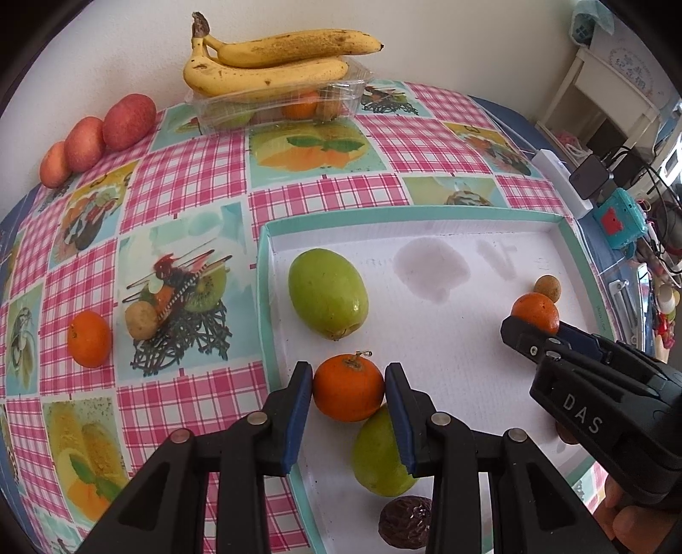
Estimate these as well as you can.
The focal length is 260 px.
> Need depth of the white tray at pixel (426,213) from the camera. Answer in inches.
6.5 inches
> From the camera, how far is the small tan fruit at pixel (142,321)? Answer in inches.
4.8 inches
> Which is the closer of the two, the surface at (498,374) or the green fruit at pixel (378,460)?
The green fruit at pixel (378,460)
> how far away is the surface at (126,346) from the camera in this shot
Answer in inches.
5.1 inches
